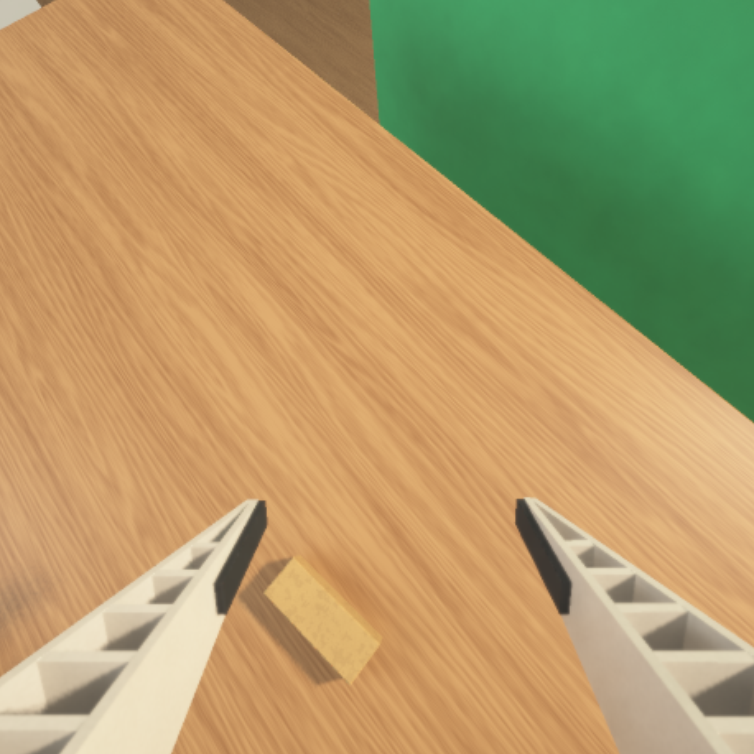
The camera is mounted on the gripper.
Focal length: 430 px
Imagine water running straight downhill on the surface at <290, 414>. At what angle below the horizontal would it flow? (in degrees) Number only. 0
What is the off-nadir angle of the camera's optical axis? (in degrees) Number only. 20
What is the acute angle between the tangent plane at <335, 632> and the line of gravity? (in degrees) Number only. 90
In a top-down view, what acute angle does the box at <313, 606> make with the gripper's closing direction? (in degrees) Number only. 40
